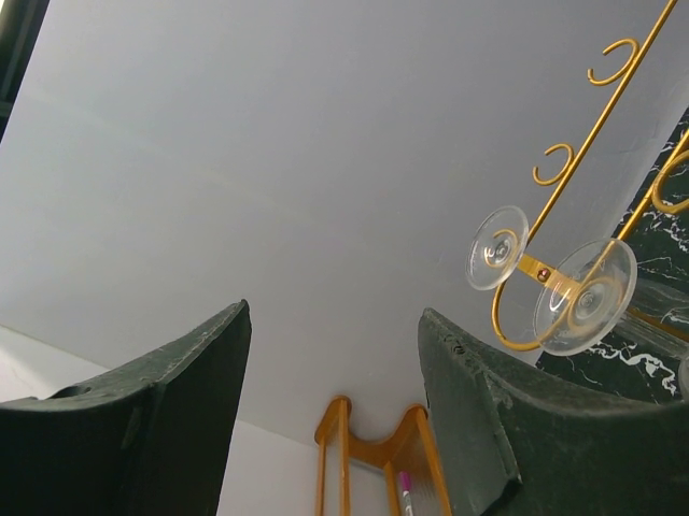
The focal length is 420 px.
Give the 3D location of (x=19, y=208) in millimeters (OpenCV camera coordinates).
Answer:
(-517, -86, 681)

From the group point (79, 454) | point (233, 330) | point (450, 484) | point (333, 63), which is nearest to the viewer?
point (79, 454)

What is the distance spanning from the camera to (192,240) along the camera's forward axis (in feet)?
2.321

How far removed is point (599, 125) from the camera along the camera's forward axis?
28.9cm

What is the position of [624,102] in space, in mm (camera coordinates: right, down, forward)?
(474, -260, 685)

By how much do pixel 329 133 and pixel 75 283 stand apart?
494 mm

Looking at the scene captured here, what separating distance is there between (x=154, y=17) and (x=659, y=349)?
2.801ft

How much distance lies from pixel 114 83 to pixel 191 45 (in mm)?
135

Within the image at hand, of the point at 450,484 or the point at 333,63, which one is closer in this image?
the point at 450,484

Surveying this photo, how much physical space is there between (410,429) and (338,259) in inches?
13.40

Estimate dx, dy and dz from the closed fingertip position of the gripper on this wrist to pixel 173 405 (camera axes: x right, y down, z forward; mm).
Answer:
(-30, 9, -67)

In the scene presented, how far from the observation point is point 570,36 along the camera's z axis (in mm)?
667

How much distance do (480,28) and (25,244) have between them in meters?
0.819

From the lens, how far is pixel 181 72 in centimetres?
65.8

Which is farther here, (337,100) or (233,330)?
(337,100)

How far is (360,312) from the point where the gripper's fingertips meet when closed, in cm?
60.3

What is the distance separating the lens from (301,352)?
0.754m

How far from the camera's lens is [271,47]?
0.657m

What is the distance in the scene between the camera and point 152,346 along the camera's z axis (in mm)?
732

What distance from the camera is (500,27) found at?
66.2 centimetres

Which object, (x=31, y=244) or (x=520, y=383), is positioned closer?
(x=520, y=383)

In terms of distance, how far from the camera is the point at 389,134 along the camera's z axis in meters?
0.691

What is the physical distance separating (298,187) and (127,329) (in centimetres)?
38.4

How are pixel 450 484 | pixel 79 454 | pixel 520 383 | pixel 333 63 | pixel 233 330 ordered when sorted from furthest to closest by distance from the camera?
pixel 333 63 → pixel 233 330 → pixel 450 484 → pixel 520 383 → pixel 79 454

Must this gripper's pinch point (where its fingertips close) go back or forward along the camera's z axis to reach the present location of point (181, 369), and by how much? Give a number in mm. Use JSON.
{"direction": "back", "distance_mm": 61}

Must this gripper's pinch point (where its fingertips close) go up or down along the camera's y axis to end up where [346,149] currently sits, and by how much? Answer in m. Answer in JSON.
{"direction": "up", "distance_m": 0.201}

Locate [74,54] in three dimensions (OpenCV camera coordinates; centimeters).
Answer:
(-40.5, -32.0, 64.6)
